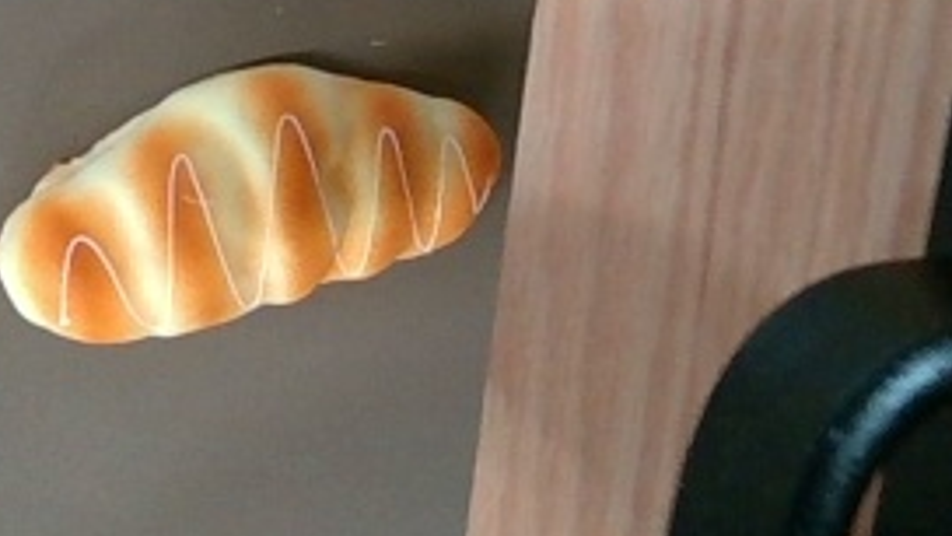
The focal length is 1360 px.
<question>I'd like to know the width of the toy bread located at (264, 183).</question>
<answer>5.9 cm.</answer>
